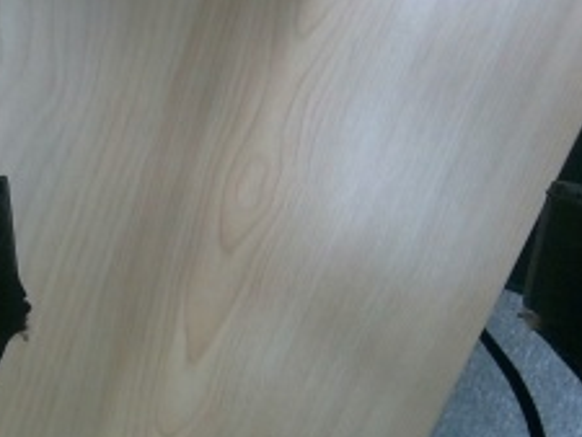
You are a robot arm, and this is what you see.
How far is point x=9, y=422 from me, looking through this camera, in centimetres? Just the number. 26.4
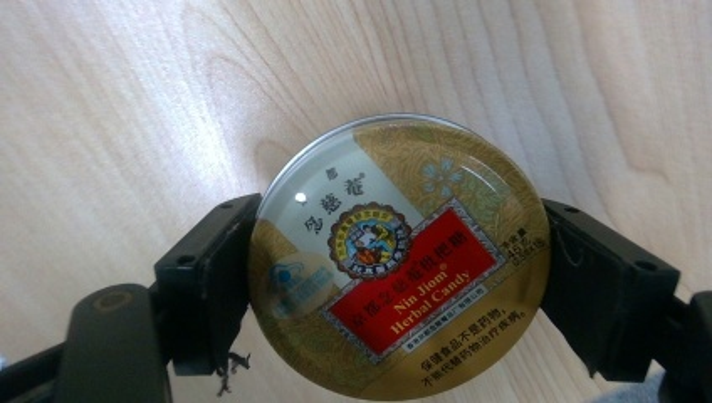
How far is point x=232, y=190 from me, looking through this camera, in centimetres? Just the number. 12.5
